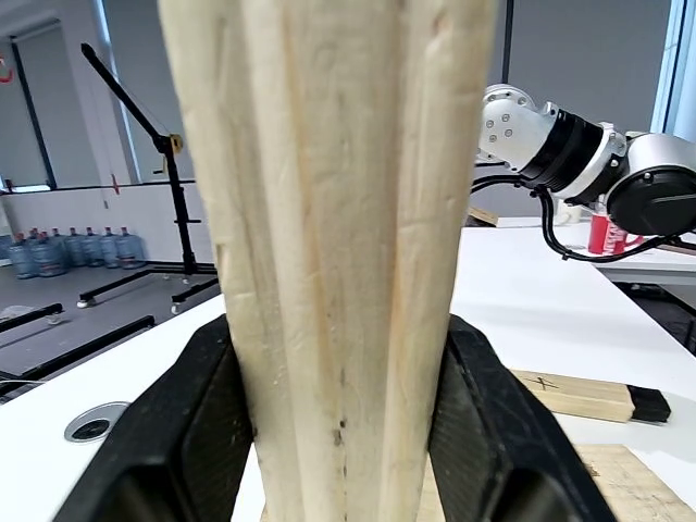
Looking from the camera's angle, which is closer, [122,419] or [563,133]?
[122,419]

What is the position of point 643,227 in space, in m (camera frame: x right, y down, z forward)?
(0.253, -0.049, 0.282)

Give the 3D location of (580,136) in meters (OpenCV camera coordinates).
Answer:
(0.194, -0.124, 0.276)

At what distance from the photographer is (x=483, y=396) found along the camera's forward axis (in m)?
0.057

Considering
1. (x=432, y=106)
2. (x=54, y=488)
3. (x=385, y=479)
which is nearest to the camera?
(x=432, y=106)

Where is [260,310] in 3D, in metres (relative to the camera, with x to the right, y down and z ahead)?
(-0.016, 0.005, 0.062)

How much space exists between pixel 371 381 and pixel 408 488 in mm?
34

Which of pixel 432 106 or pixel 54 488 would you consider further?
pixel 54 488

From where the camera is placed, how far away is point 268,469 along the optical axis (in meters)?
0.082

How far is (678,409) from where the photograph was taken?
29.5 centimetres

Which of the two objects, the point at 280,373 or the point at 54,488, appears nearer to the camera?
the point at 280,373

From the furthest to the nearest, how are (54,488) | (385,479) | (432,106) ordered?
(54,488) > (385,479) > (432,106)

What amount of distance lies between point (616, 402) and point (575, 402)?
0.030m

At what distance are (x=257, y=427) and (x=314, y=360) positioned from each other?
25 mm

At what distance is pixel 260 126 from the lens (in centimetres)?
5.1

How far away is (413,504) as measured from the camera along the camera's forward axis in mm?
84

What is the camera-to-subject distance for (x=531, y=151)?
0.281 metres

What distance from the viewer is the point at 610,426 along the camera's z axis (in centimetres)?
28.0

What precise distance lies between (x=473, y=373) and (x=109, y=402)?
405mm

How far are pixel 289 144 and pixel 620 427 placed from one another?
360 mm

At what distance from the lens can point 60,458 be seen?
27.5 centimetres

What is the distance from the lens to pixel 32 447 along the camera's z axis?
285 millimetres

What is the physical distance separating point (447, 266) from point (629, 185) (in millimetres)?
308
